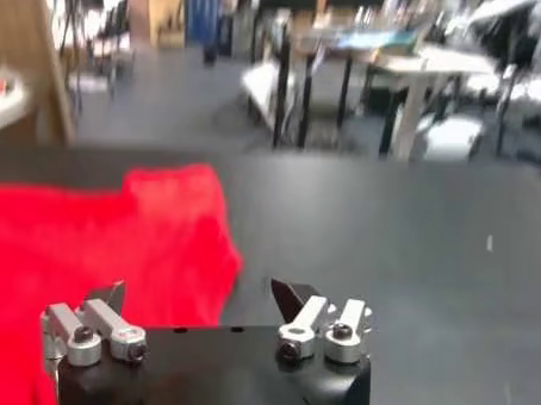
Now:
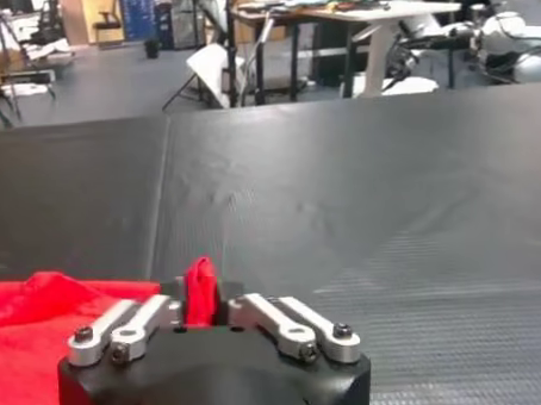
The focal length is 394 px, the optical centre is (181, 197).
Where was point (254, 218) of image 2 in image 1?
[256, 235]
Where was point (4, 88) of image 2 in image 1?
[70, 83]
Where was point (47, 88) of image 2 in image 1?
[107, 87]
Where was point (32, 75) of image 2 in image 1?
[96, 74]
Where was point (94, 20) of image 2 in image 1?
[158, 25]
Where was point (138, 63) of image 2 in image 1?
[195, 70]
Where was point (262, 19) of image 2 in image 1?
[314, 54]
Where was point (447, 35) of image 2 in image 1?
[477, 94]
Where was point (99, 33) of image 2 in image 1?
[161, 37]
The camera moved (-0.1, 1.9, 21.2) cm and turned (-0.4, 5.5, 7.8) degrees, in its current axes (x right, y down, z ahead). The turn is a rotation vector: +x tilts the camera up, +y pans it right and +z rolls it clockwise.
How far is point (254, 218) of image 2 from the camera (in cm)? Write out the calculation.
Match in image 1: (256, 235)
Lens distortion: small
With the camera's turn undone = (256, 235) rotated by (0.4, -5.5, -7.8) degrees = (222, 224)
Disparity in x = 222 - 254 = -32 px
Pixels from centre = 222 - 181 = 41 px
Depth = (focal length * move right - pixels from centre * move ahead) / disparity = (394 * (-0.1) - 41 * 21.2) / (-32) = (-39.4 - 869.2) / (-32) = -908.6 / (-32) = 28.4 cm
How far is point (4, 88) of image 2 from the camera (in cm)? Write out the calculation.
Match in image 1: (70, 83)
Lens distortion: small
With the camera's turn undone = (70, 83) rotated by (0.4, -5.5, -7.8) degrees = (12, 95)
Disparity in x = 12 - 4 = 8 px, too small to triangulate
Depth by eye: about 424.0 cm
